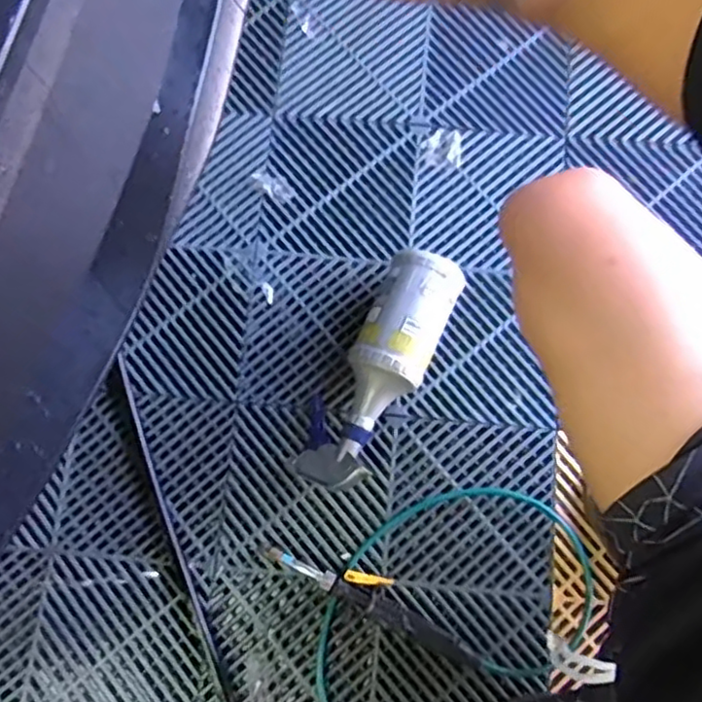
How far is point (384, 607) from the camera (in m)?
0.75
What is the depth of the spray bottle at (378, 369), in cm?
79.6
